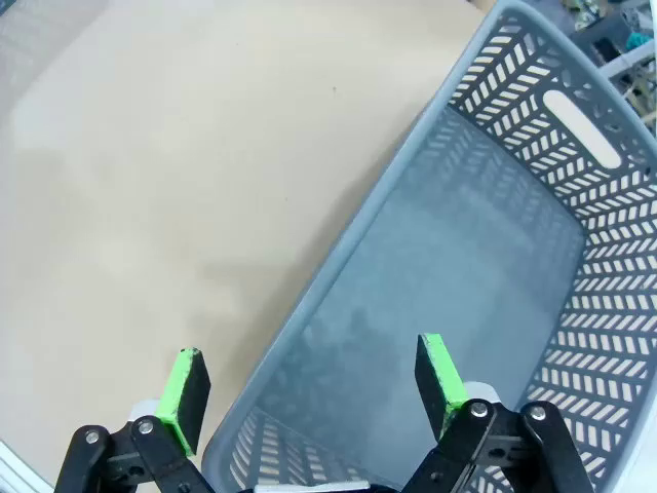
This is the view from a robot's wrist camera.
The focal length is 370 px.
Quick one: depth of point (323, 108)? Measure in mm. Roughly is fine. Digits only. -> 266
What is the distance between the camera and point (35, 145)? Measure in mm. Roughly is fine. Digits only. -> 220
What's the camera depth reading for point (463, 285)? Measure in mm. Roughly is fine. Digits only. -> 267
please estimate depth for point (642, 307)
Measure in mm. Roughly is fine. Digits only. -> 200
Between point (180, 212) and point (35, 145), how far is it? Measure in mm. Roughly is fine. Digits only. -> 145
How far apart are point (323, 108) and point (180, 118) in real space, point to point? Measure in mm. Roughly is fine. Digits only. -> 108
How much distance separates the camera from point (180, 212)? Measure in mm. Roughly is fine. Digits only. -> 239
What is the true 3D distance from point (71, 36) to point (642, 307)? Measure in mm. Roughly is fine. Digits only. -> 517
